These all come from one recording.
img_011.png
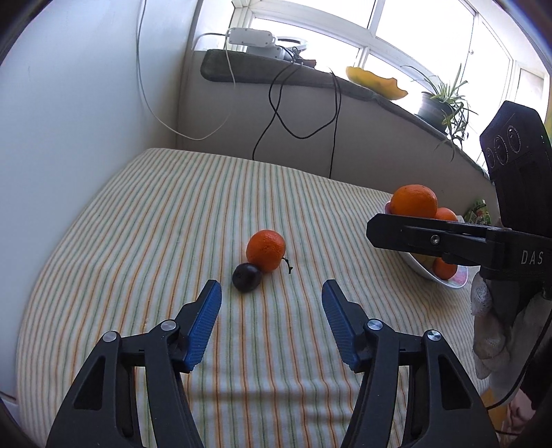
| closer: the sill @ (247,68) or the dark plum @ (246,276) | the dark plum |
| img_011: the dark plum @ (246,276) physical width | 24 mm |
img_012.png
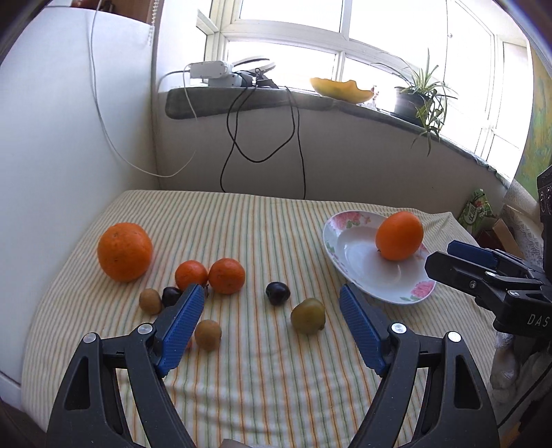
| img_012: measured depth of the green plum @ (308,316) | 175 mm |
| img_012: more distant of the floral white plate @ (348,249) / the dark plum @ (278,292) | the floral white plate |
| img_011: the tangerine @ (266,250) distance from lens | 171 mm |
